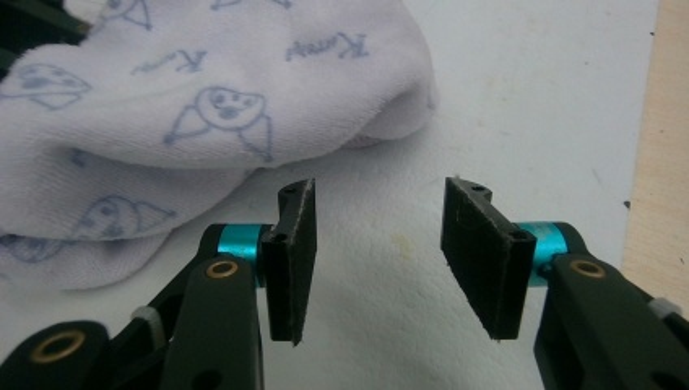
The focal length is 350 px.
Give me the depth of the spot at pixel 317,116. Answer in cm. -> About 11.5 cm.
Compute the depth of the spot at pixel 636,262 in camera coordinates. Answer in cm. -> About 14.0 cm.
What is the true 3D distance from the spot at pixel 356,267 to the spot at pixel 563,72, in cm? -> About 15.2 cm.
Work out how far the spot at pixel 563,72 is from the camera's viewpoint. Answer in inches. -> About 7.2 in.
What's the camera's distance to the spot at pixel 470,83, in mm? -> About 183 mm.
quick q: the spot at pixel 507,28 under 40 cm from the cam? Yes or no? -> Yes.
